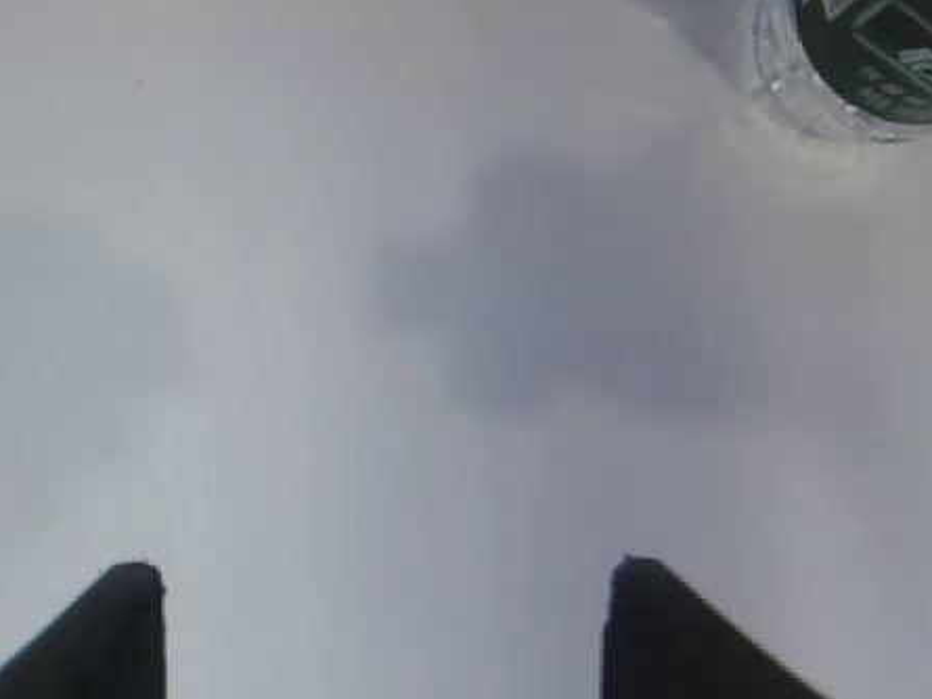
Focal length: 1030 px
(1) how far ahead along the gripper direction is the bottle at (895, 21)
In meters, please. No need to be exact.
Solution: 0.12 m along the approach axis.
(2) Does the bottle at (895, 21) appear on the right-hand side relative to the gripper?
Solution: Yes.
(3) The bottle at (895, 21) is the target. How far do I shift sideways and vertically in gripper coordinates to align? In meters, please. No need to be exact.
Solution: Go 0.10 m to the right and 0.06 m up.
